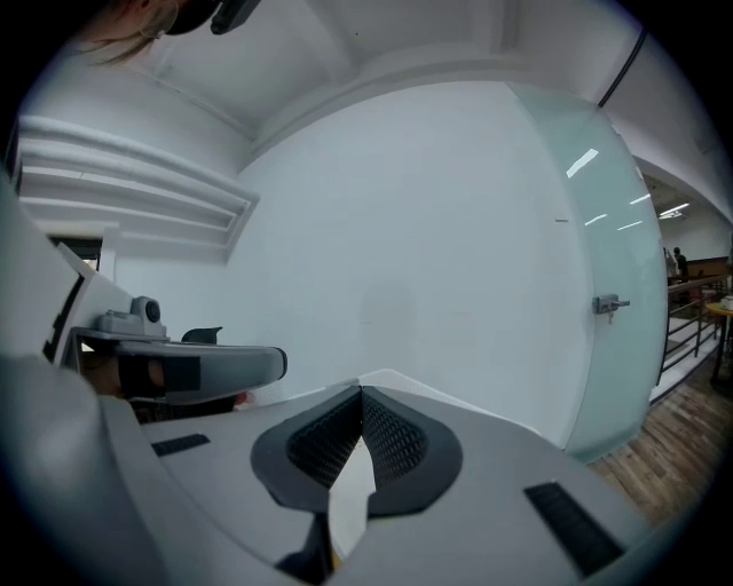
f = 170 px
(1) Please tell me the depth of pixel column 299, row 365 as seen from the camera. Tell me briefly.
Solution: It's 40.7 inches away.
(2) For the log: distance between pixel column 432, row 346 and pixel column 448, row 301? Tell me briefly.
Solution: I get 8.7 inches.
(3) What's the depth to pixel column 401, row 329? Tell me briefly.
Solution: It's roughly 32.0 inches from the lens.
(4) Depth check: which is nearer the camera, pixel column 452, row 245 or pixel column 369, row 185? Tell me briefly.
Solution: Pixel column 452, row 245, I think.
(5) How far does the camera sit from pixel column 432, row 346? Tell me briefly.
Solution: Maybe 30.2 inches.
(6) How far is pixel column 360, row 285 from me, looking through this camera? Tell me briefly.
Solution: Maybe 34.3 inches.
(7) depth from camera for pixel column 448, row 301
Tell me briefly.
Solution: The depth is 29.0 inches.
